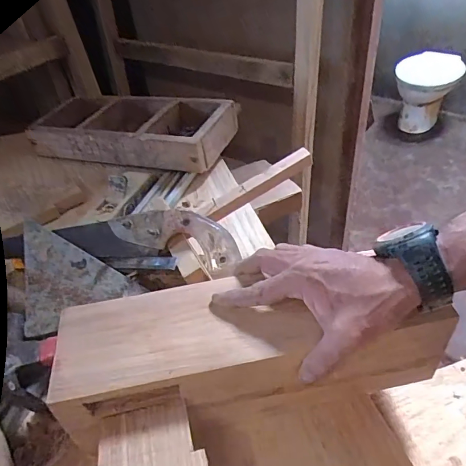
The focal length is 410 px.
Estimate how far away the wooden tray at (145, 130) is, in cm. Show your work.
Edge pixels: (26, 130), (233, 137)
Actual size ≈ 41.5 cm
Size in pixels = √((233 − 26)² + (137 − 130)²) = 207 px
Distance from the camera = focal length × actual size / size in pixels = 410 × 41.5 / 207 = 82.2 cm
